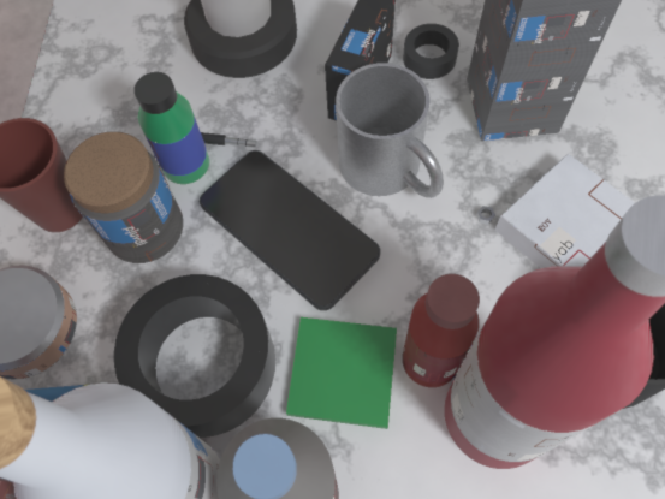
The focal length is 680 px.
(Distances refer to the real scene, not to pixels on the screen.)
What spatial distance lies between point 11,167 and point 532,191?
16.60 inches

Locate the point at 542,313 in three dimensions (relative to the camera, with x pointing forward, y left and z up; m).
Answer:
(0.299, -0.091, -0.028)

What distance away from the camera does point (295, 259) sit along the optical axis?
1.800ft

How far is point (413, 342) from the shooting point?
44.7cm

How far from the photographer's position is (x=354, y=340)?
518mm

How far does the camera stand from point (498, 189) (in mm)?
579

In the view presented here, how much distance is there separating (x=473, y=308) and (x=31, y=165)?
1.263ft

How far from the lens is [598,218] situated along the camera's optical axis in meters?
0.54

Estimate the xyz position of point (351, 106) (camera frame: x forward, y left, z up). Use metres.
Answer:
(0.559, -0.016, 0.118)

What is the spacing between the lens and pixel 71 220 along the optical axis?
0.57 meters

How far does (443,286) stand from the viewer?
400 mm

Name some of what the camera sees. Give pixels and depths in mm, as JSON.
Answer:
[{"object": "plug", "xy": [225, 140], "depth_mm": 599}, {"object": "can", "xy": [16, 322], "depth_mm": 504}, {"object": "bottle", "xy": [575, 337], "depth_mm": 286}]

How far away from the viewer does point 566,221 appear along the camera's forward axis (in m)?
0.53

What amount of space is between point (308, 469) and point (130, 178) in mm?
242
